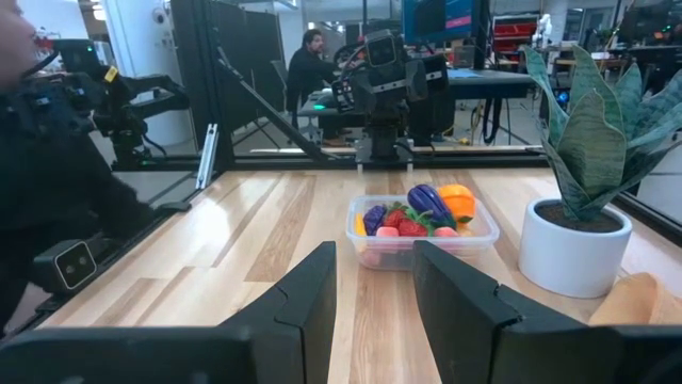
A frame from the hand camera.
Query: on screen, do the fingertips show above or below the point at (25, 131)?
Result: below
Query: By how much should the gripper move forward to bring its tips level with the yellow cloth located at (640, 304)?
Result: approximately 16.6 cm
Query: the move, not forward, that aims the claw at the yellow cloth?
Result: right 26.5 cm, down 15.2 cm
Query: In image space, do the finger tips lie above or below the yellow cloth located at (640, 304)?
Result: above
